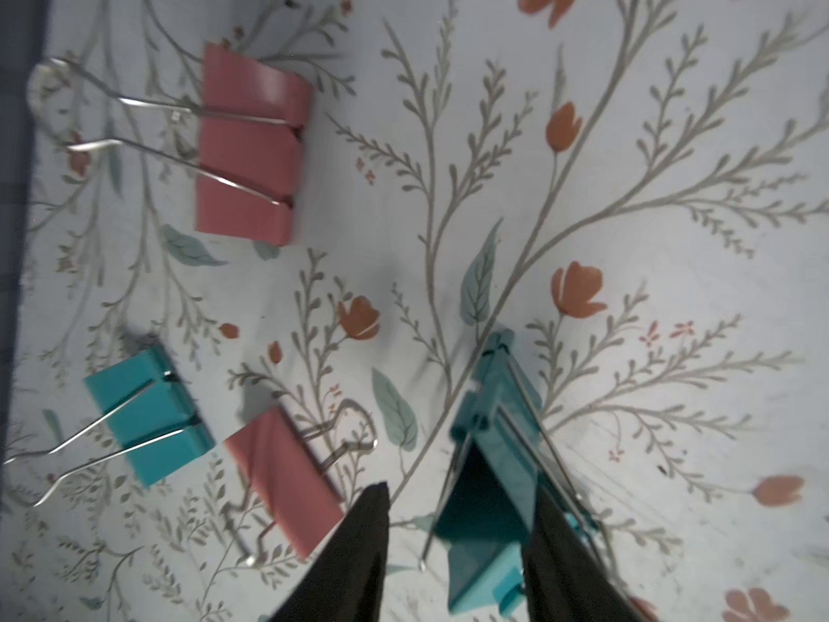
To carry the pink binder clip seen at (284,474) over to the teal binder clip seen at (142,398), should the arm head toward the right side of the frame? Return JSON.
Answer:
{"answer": "no"}
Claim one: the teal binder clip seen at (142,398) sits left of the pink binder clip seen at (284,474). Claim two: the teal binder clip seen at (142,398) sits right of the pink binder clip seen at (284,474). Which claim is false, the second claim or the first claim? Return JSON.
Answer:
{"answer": "the second claim"}
